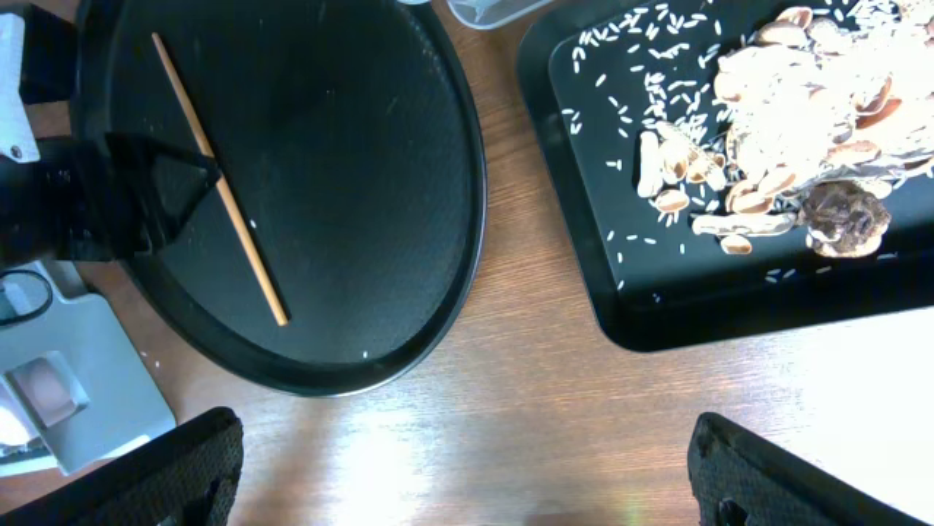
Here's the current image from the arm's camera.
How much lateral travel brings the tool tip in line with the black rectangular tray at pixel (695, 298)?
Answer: 5.5 inches to the right
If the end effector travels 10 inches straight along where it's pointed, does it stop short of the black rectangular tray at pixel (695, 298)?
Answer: no
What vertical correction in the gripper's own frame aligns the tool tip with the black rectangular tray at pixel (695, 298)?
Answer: 2.6 inches down
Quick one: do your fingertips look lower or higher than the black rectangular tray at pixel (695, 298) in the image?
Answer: lower
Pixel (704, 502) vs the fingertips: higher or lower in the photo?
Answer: lower
